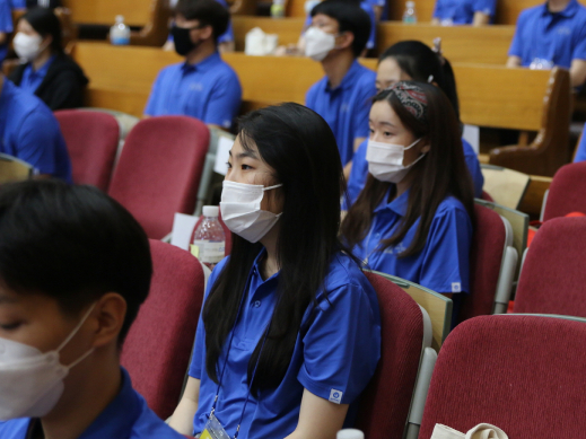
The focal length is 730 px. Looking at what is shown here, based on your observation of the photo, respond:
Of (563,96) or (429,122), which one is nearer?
(429,122)

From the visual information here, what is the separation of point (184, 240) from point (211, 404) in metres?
0.90

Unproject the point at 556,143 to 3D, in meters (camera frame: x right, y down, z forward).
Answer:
(1.45, -0.42, 4.02)

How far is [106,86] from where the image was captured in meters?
5.60

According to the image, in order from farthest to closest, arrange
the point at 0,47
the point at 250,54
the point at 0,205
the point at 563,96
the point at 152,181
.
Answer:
the point at 0,47 → the point at 250,54 → the point at 563,96 → the point at 152,181 → the point at 0,205

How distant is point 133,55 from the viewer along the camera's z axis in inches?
215

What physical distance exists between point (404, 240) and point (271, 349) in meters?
0.85

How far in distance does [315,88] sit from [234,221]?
8.15 ft

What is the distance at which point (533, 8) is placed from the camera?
476 cm

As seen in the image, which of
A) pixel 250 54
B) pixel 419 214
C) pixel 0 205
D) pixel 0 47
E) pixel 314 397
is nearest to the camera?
pixel 0 205

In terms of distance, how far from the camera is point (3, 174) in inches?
118

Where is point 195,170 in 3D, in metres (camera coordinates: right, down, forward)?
(-0.41, -0.21, 3.12)

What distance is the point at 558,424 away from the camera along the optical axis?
1265 millimetres

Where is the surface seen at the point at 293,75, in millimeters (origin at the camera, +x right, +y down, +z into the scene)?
(0, -906, 4609)

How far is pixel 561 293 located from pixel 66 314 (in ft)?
4.55

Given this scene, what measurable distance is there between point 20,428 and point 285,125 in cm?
75

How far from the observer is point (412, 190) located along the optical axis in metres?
2.23

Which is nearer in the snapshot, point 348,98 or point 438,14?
point 348,98

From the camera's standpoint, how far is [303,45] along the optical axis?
502 cm

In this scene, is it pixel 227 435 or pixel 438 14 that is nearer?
pixel 227 435

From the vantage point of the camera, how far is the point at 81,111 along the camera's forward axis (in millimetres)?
3747

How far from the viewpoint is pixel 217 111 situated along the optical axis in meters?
4.21

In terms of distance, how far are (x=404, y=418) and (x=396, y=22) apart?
15.8ft
